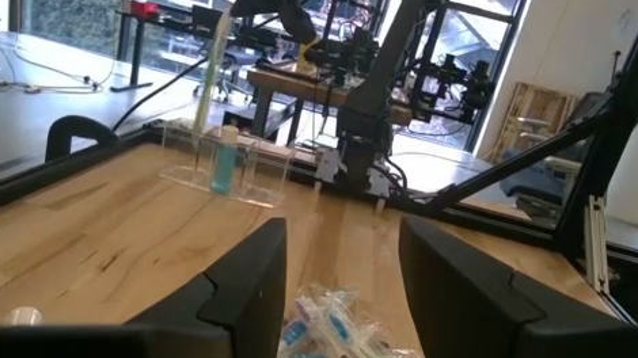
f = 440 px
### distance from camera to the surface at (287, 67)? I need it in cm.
216.5 centimetres.

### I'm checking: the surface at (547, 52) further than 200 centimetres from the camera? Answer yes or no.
Yes.

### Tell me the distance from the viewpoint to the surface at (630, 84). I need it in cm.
64.1 centimetres.

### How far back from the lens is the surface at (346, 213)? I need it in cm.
67.2 centimetres.

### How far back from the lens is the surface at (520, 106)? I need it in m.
4.034 metres.

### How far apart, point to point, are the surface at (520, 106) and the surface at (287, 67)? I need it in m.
2.744 metres.

